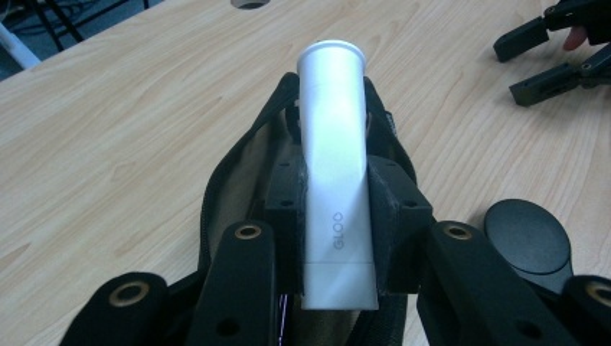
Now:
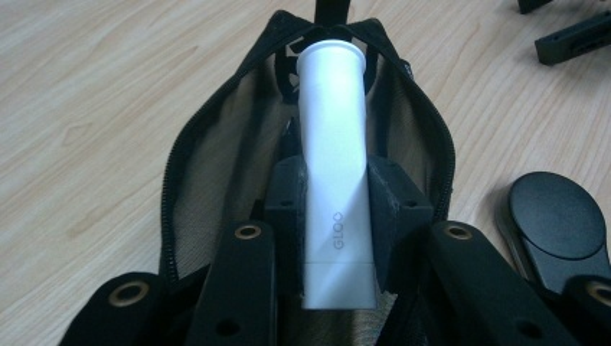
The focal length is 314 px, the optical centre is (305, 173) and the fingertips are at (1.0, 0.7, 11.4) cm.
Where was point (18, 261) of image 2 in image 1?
[76, 275]
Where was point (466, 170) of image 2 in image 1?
[450, 198]
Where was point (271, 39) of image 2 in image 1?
[282, 97]
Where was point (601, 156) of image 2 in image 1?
[572, 185]
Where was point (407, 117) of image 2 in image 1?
[389, 155]
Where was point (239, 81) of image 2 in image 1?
[257, 131]
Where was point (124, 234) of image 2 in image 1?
[160, 253]
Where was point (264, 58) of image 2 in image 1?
[276, 112]
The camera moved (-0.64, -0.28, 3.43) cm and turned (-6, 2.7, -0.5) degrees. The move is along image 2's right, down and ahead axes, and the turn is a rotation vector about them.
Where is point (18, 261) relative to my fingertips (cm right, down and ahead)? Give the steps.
In image 1: (76, 275)
Lens distortion: small
With the camera's turn undone = (76, 275) rotated by (6, -2.7, 0.5) degrees = (59, 241)
Parallax in x = 59 - 18 = 41 px
Pixels from centre = 59 - 305 = -246 px
Depth = (focal length * move right - pixels from centre * move ahead) / parallax = (314 * (-0.64) - (-246) * 3.43) / 41 = (-200.96 - (-843.78)) / 41 = 642.82 / 41 = 15.7 cm
Right of the camera ~ -14.5 cm
Down from the camera ~ 4.5 cm
From the fingertips = (right, down, depth) - fingertips = (-14.5, 4.5, 15.7) - (1.0, 0.7, 11.4) = (-15.5, 3.8, 4.3) cm
Is that point where the fingertips would close? no
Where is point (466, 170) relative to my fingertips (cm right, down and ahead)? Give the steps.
In image 1: (450, 198)
Lens distortion: small
With the camera's turn undone = (450, 198) rotated by (6, -2.7, 0.5) degrees = (432, 166)
Parallax in x = 432 - 466 = -34 px
Pixels from centre = 432 - 305 = 127 px
Depth = (focal length * move right - pixels from centre * move ahead) / parallax = (314 * (-0.64) - 127 * 3.43) / (-34) = (-200.96 - 435.61) / (-34) = -636.57 / (-34) = 18.7 cm
Right of the camera = (x - centre x) * depth / focal length = (466 - 305) * 18.7 / 314 = 9.6 cm
Down from the camera = (y - centre y) * depth / focal length = (170 - 173) * 18.7 / 314 = -0.2 cm
From the fingertips = (right, down, depth) - fingertips = (9.6, -0.2, 18.7) - (1.0, 0.7, 11.4) = (8.6, -0.9, 7.3) cm
Is that point where the fingertips would close? no
